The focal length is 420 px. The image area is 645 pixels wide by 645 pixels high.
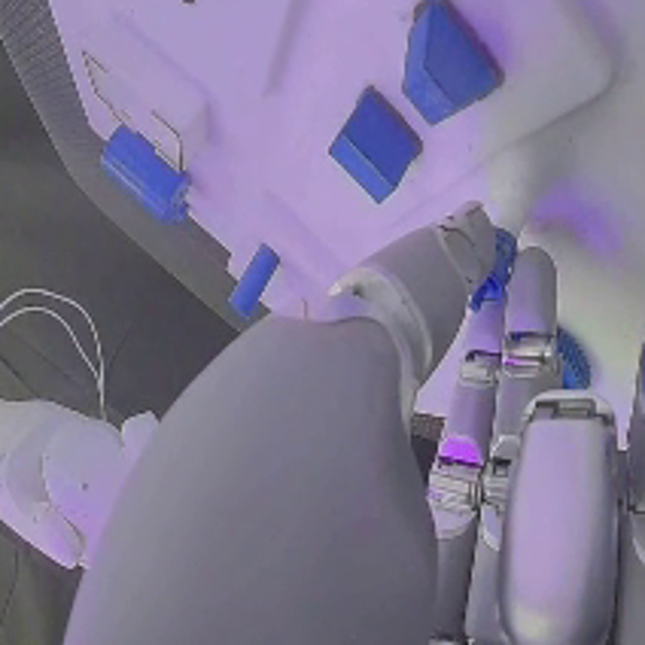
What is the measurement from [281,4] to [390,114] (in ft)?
0.142

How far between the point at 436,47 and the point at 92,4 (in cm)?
20.7

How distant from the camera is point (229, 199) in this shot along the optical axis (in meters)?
0.275

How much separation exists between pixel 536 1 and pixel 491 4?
1.0 centimetres

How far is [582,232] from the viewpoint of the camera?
110mm

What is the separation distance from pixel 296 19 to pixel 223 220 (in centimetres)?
20.3

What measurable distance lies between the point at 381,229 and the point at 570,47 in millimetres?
110

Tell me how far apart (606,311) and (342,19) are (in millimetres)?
116

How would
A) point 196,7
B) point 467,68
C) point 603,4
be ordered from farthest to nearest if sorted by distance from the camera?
point 196,7 > point 467,68 > point 603,4

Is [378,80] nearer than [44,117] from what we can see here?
Yes

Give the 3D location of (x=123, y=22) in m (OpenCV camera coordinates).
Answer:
(-0.104, -0.124, 0.186)

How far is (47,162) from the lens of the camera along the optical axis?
112.7 cm

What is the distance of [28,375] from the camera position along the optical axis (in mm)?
1111

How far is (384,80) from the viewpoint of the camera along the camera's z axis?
0.376 feet

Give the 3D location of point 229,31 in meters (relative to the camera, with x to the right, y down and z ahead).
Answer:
(-0.036, -0.085, 0.139)

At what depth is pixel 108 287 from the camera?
1.110 meters

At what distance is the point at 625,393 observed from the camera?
14.0 centimetres

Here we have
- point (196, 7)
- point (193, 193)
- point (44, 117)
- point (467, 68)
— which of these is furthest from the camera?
point (44, 117)

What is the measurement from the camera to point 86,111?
0.347 m

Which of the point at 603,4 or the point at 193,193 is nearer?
the point at 603,4

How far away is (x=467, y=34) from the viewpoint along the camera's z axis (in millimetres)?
87

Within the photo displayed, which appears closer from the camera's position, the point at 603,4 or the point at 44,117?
the point at 603,4

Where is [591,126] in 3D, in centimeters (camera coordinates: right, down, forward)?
(6.6, -4.3, 8.7)
